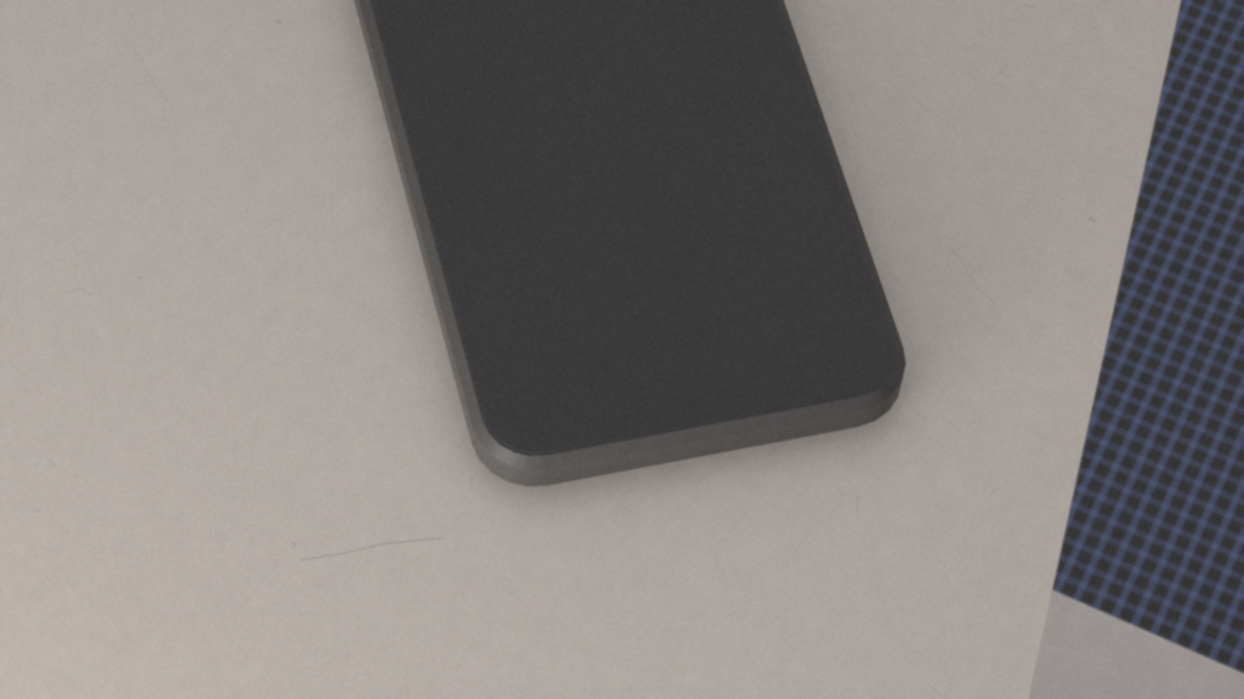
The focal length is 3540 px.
The distance from the camera to point 1206,405 minus the distance to point 836,95 comes out to 165.6 centimetres.
The segment joining point 1206,405 and point 836,95 has a length of 169.1 centimetres.
Point 557,431 lies at roughly 53.2 centimetres from the camera.
A string stretched from point 575,284 to point 422,140 would measure 3.6 centimetres.
Along the camera's viewing axis, point 422,140 is 55.9 centimetres out.
From where the picture was taken, point 622,496 is about 53.6 centimetres away.
Point 575,284 lies at roughly 54.6 centimetres from the camera.
The photo places point 266,294 at a depth of 55.2 centimetres.
